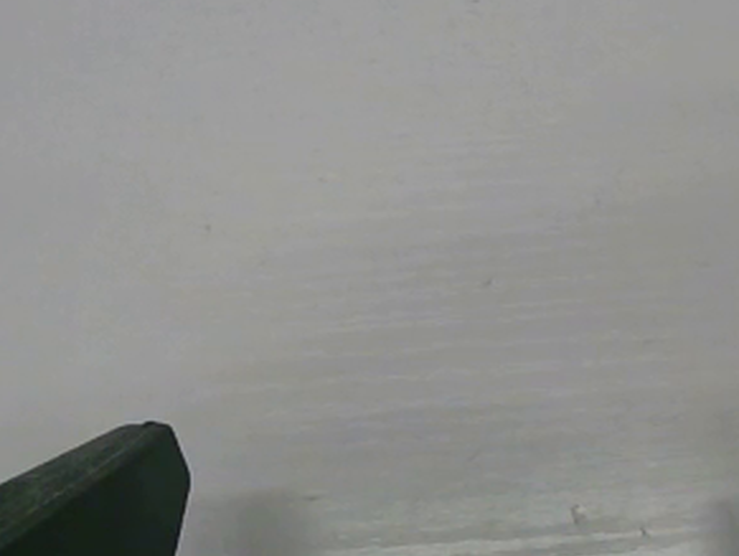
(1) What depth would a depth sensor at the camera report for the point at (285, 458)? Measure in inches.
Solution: roughly 7.3 inches
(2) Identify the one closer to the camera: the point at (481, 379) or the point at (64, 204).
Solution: the point at (481, 379)
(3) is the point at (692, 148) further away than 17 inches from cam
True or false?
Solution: false
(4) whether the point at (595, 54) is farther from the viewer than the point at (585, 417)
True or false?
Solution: true
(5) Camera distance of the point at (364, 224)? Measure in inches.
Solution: roughly 7.9 inches
